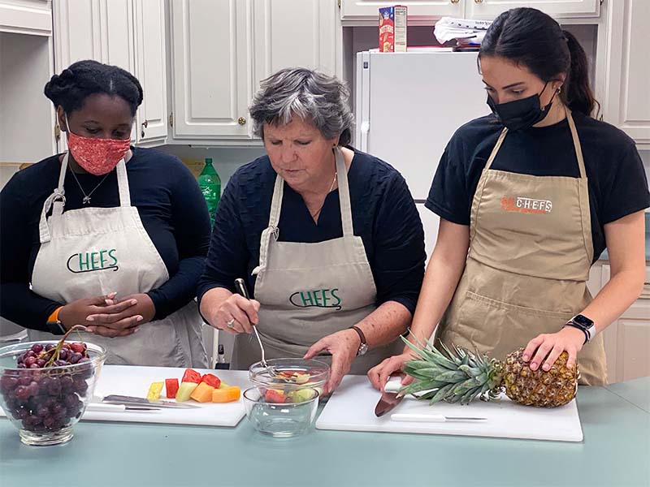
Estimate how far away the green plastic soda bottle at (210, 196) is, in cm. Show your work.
Endpoints: (206, 158), (212, 226)
True size ≈ 31.6 cm
Size in pixels = √((212 − 206)² + (226 − 158)²) = 68 px
Focal length ≈ 800 px
Depth = focal length × true size / size in pixels = 800 × 31.6 / 68 = 371.8 cm
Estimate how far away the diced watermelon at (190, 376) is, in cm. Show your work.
Endpoints: (181, 377), (201, 377)
True size ≈ 3.8 cm
Size in pixels = 201 − 181 = 20 px
Depth = focal length × true size / size in pixels = 800 × 3.8 / 20 = 152.0 cm
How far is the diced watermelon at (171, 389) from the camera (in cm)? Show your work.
Endpoints: (171, 378), (171, 398)
True size ≈ 3.8 cm
Size in pixels = 398 − 378 = 20 px
Depth = focal length × true size / size in pixels = 800 × 3.8 / 20 = 152.0 cm
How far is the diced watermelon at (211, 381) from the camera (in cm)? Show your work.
Endpoints: (202, 375), (220, 385)
True size ≈ 4.0 cm
Size in pixels = √((220 − 202)² + (385 − 375)²) = 21 px
Depth = focal length × true size / size in pixels = 800 × 4.0 / 21 = 152.4 cm
